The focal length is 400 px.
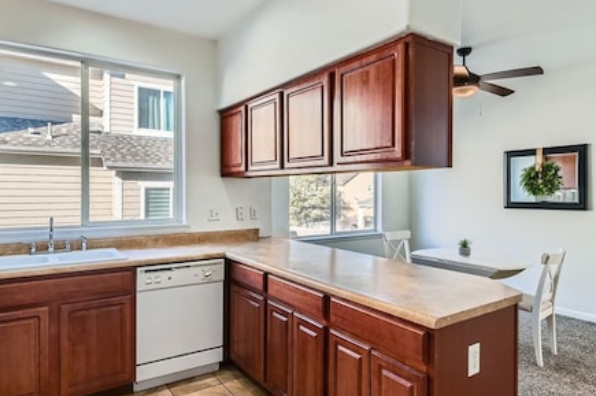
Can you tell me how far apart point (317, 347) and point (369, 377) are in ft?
1.22

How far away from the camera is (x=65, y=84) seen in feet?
9.60

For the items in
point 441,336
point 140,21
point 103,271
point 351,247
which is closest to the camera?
point 441,336

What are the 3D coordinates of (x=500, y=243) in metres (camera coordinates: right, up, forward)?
(2.42, -0.54, 4.84)

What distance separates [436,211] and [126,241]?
13.8ft

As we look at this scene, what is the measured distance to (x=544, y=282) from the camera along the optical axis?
123 inches

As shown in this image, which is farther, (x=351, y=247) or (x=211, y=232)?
(x=351, y=247)

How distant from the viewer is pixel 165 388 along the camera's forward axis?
2691 mm

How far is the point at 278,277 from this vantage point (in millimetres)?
2351

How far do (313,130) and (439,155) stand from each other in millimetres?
807

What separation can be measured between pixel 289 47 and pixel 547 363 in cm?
304

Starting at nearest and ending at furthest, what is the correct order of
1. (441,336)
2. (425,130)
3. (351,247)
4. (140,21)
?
(441,336), (425,130), (140,21), (351,247)

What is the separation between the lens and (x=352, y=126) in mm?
2172

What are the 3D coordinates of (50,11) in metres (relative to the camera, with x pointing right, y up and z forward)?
(-1.77, 1.33, 2.75)

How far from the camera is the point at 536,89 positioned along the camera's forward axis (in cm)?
440

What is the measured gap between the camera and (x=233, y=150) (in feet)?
10.9

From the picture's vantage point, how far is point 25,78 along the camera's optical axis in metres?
2.79

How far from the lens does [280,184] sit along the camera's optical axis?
3778mm

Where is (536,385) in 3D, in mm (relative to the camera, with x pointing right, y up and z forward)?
(1623, -1278, 2786)

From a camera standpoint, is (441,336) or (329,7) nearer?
(441,336)

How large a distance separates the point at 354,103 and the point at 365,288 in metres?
0.98

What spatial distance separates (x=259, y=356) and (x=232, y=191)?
1.52m

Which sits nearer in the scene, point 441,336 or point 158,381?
point 441,336
